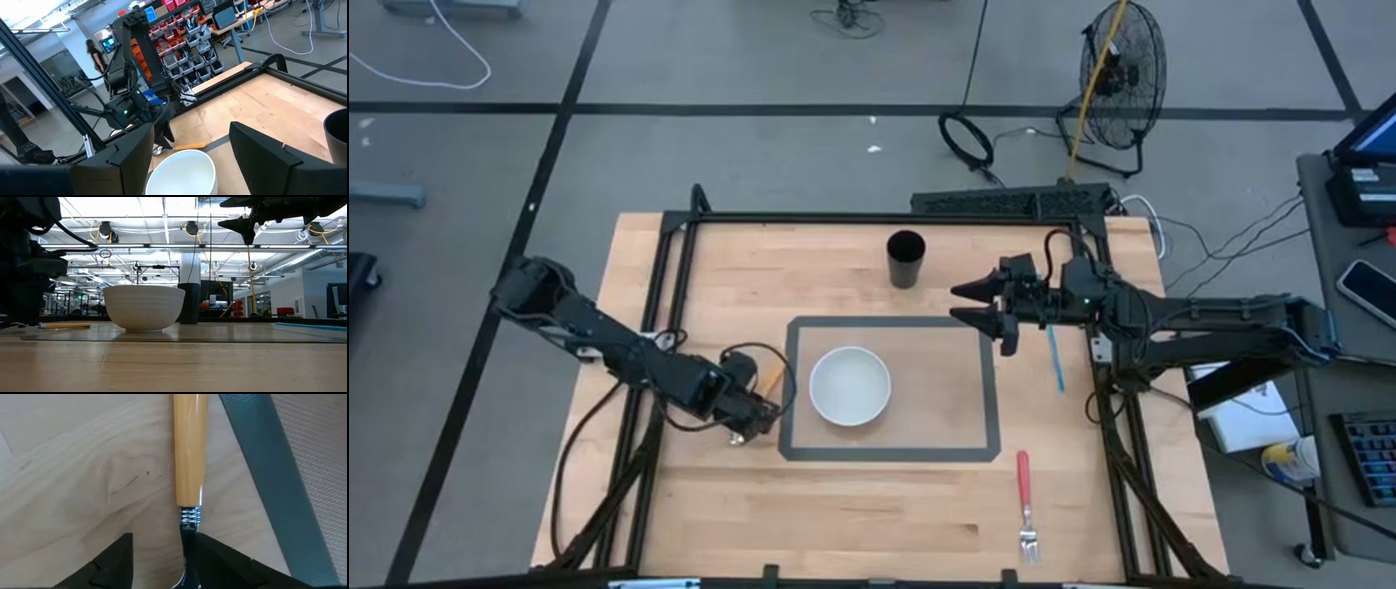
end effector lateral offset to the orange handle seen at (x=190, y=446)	1.1 centimetres right
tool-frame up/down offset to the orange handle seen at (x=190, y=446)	4.6 centimetres up
